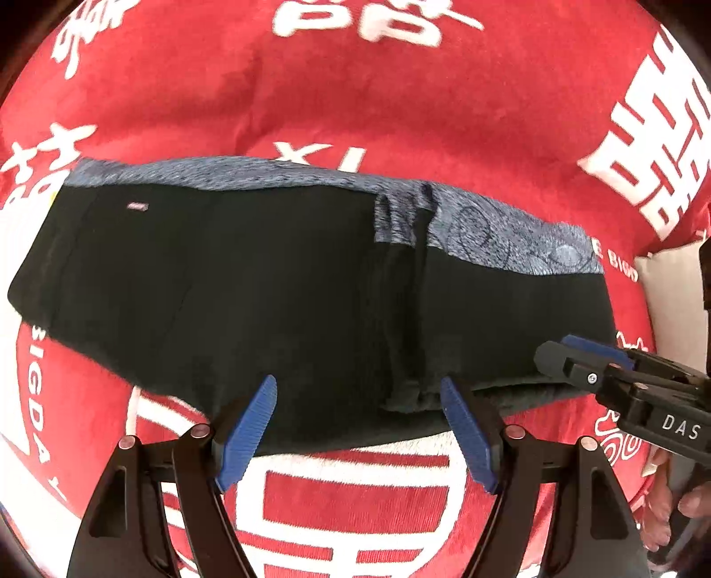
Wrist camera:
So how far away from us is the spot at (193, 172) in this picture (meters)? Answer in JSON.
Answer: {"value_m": 0.206}
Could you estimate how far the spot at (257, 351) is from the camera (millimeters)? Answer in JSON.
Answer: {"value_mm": 157}
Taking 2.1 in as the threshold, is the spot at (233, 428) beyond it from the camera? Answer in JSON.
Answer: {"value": true}
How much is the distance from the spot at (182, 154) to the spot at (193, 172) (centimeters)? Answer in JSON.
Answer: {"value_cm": 6.6}
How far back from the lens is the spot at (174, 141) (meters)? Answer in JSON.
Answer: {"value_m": 0.231}
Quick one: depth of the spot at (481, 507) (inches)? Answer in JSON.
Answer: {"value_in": 5.8}
